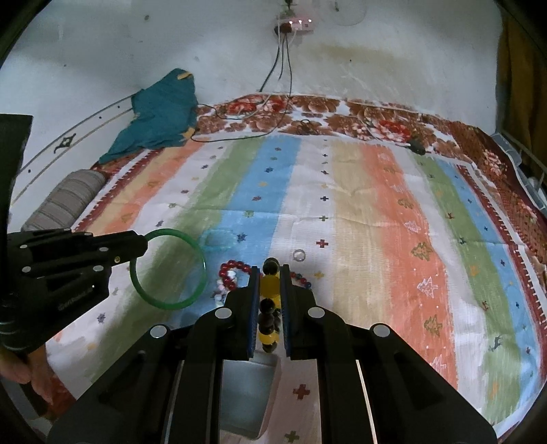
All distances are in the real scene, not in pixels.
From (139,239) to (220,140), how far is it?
636 mm

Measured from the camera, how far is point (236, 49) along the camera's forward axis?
74.4 cm

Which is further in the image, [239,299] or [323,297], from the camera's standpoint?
[323,297]

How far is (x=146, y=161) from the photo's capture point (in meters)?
0.660

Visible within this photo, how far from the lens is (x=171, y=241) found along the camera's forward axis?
1.209 ft

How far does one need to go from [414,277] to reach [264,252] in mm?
254

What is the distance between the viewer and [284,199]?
1.427ft

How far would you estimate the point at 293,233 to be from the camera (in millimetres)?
364

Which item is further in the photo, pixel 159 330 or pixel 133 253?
pixel 133 253

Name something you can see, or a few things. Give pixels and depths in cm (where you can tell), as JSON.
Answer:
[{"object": "clear ring", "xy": [298, 254]}, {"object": "grey open box", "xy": [246, 393], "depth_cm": 18.5}, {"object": "green bangle", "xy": [171, 301]}, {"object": "yellow-and-dark bead bracelet", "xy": [270, 283]}, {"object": "red bead bracelet", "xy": [232, 270]}]

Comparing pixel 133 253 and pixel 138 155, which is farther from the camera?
pixel 138 155

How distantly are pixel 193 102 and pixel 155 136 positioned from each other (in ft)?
1.043

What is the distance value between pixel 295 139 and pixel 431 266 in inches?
21.64

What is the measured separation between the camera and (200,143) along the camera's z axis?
70.4 cm

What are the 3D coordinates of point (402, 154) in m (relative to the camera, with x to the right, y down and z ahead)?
(0.427, -0.227, 0.573)

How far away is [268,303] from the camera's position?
11.2cm

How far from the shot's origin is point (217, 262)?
0.333 meters

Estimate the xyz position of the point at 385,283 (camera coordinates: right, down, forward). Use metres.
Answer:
(0.171, 0.092, 0.278)
